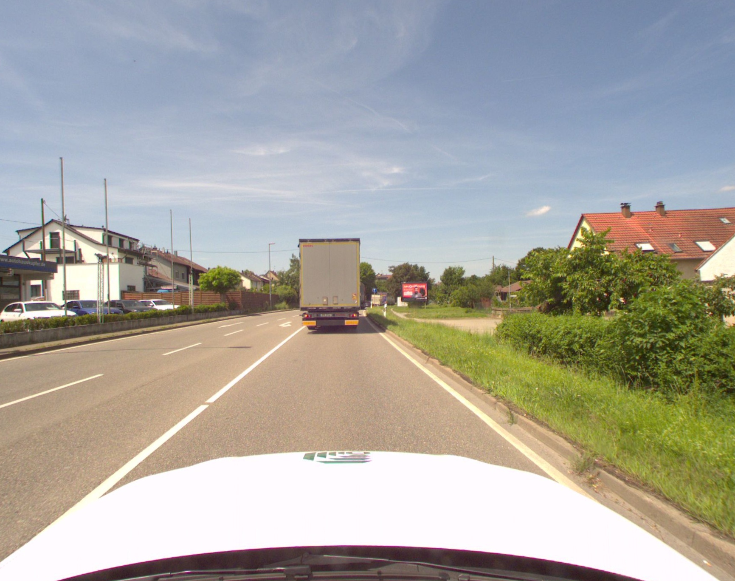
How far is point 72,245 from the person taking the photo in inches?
1592

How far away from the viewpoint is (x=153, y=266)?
49.8m

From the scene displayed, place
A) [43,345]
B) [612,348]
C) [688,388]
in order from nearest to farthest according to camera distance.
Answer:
1. [688,388]
2. [612,348]
3. [43,345]

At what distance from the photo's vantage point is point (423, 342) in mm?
12154

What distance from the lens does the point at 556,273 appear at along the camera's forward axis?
1343 cm

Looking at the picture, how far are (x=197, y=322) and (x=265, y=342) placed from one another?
1254cm

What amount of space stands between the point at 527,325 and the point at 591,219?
3246cm

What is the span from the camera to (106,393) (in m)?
6.40

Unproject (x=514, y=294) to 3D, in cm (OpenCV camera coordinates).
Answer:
(514, 14, 1524)

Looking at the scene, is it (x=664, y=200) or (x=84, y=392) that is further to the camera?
(x=664, y=200)

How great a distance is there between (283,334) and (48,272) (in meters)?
20.9

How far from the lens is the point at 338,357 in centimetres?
1044

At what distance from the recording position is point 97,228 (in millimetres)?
41624

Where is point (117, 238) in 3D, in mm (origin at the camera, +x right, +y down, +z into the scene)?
(-28895, -5862, 44944)

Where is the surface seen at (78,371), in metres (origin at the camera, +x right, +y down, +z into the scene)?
(-6.31, 1.74, 8.39)

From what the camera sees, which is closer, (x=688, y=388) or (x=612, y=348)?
(x=688, y=388)

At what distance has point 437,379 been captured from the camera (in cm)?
759

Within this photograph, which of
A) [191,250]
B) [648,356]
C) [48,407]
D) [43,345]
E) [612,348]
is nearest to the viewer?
[48,407]

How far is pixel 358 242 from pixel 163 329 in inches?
434

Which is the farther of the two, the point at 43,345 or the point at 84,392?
the point at 43,345

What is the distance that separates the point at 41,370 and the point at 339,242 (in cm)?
1108

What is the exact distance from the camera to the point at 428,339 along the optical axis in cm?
1232

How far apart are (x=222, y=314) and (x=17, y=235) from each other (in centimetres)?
2818
